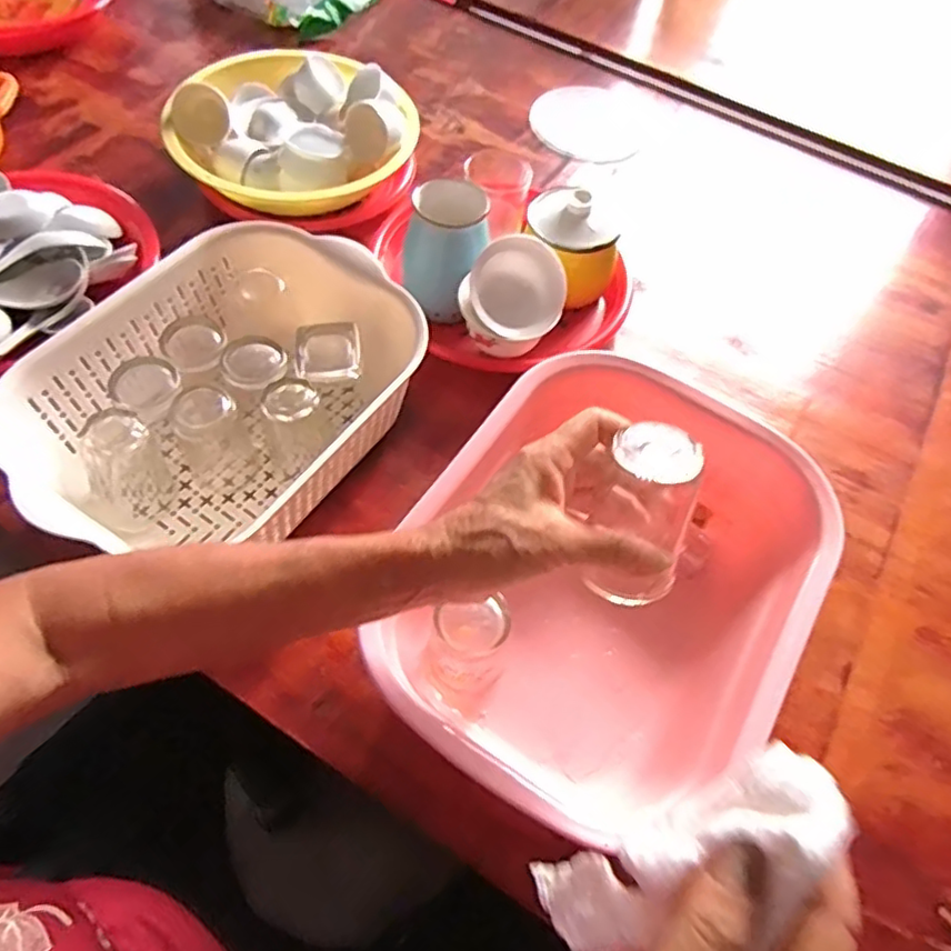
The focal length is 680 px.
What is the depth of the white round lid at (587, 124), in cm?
85.7
